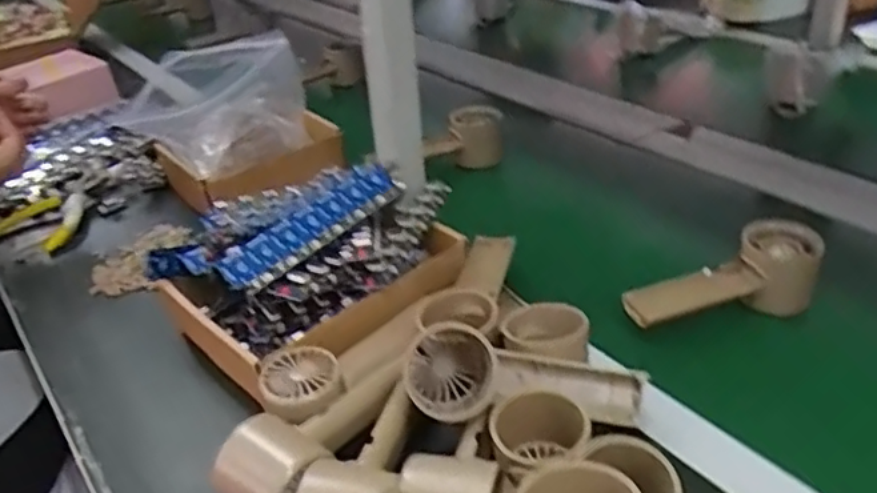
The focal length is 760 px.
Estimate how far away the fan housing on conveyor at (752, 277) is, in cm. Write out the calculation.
Endpoints: (620, 295), (817, 280)
True size ≈ 15.6 cm
Apparent size = √((817 - 620)² + (295 - 280)²) = 198 px
Depth = focal length · true size / apparent size = 760 · 15.6 / 198 = 59.9 cm
